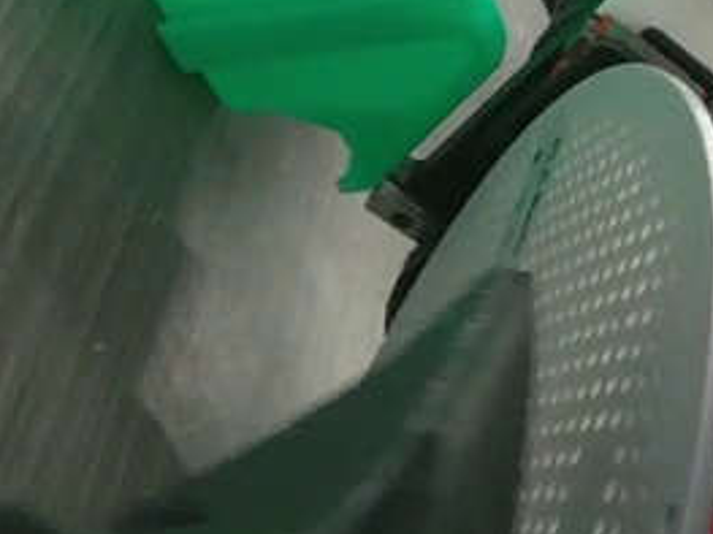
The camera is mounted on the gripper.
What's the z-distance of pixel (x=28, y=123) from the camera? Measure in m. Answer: That's 0.242 m.
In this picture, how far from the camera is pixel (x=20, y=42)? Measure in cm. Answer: 24.1 cm from the camera.
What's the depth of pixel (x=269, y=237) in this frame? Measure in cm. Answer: 32.5 cm, roughly.
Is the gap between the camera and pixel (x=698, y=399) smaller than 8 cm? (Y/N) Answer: N
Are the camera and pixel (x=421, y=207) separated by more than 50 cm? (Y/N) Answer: N
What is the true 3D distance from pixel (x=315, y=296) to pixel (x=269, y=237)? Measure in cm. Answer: The distance is about 2.9 cm.
